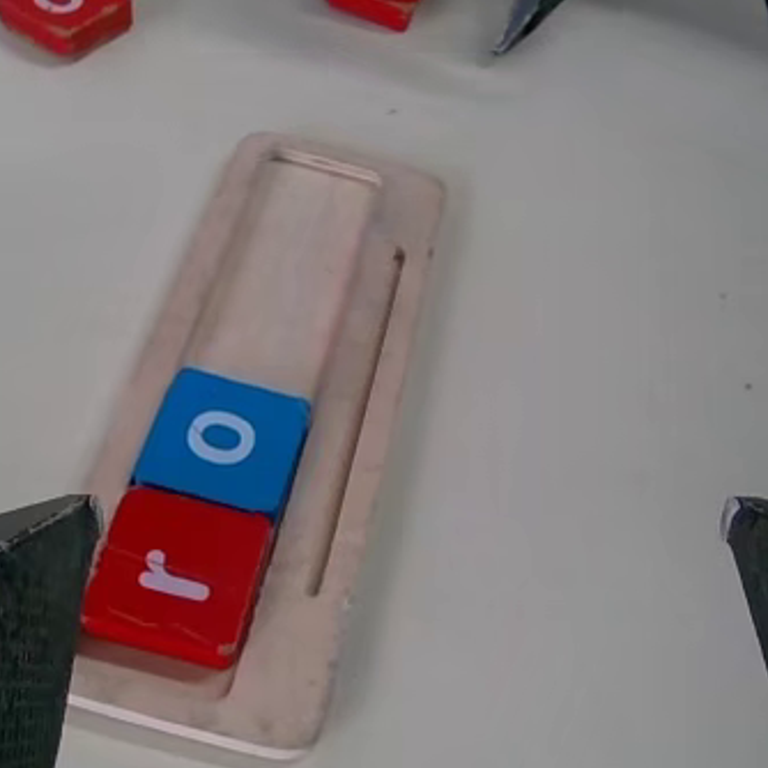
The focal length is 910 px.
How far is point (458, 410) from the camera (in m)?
0.220
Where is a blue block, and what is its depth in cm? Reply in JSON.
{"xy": [224, 444], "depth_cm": 19.6}
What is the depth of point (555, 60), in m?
0.304
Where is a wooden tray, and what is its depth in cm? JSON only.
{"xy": [300, 283], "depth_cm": 22.9}
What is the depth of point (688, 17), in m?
0.334
